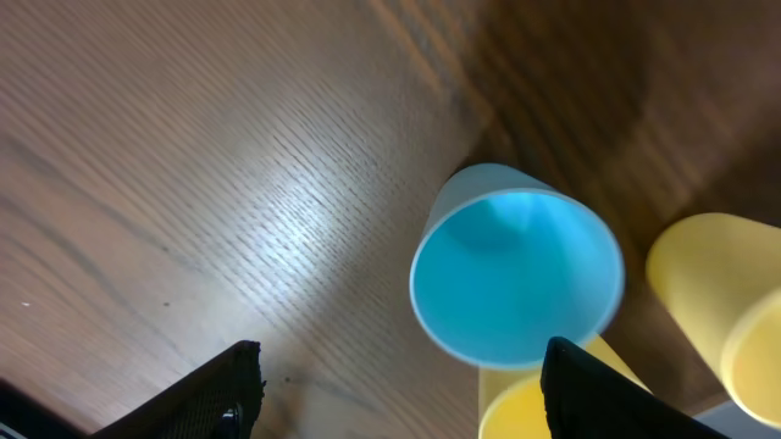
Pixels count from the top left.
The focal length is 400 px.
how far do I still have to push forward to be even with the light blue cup 9.9 cm
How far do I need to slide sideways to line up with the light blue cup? 6.4 cm to the right
